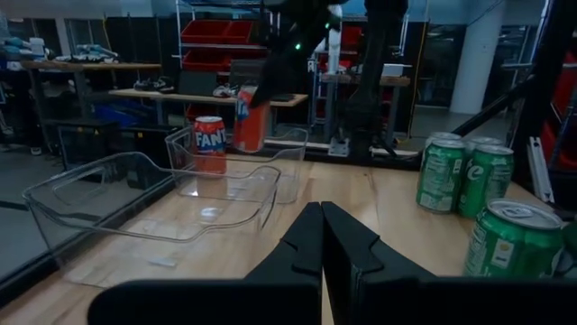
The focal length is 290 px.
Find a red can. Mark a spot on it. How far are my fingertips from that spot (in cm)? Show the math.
Where the fingertips would meet: at (317, 217), depth: about 11.0 cm
Red can: at (209, 125), depth: about 60.5 cm
Forward = object depth - fingertip depth = 60.5 - 11.0 = 49.5 cm
Right of the fingertips: about -17.8 cm
Down from the fingertips: about -10.4 cm
Distance = sqrt(forward^2 + right^2 + down^2) = sqrt(49.5^2 + (-17.8)^2 + (-10.4)^2) = 53.6 cm
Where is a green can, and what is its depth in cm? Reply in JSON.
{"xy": [444, 154], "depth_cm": 49.9}
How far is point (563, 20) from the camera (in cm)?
59.4
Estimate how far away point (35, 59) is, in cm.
331.6
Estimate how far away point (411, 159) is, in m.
0.757
